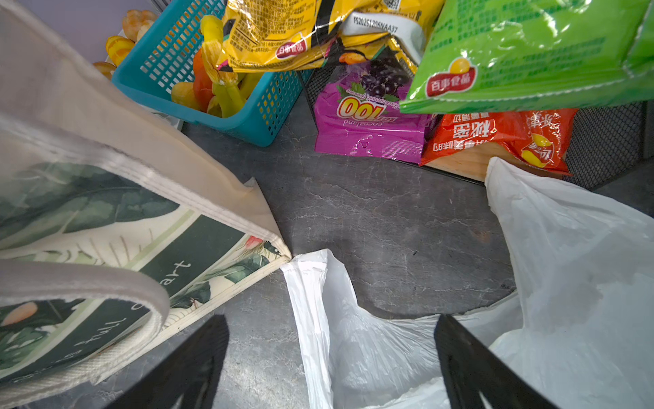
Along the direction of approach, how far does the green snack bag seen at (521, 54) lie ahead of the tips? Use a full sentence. Along where the gripper points, the separation between its tips and the green snack bag seen at (521, 54) is 0.049 m.
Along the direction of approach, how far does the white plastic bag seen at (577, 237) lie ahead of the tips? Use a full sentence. Along where the gripper points, the separation between its tips and the white plastic bag seen at (577, 237) is 0.101 m.
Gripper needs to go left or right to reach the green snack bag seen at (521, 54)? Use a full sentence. Aligning the TCP with the green snack bag seen at (521, 54) requires a shift to the right.
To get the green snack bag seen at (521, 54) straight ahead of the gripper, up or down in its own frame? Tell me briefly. You'd move up.
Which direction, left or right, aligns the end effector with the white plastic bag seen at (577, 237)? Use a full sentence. With the gripper as reference, the white plastic bag seen at (577, 237) sits to the right.
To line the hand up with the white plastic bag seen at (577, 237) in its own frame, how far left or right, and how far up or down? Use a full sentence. The gripper should go 0.220 m to the right and 0.033 m down.
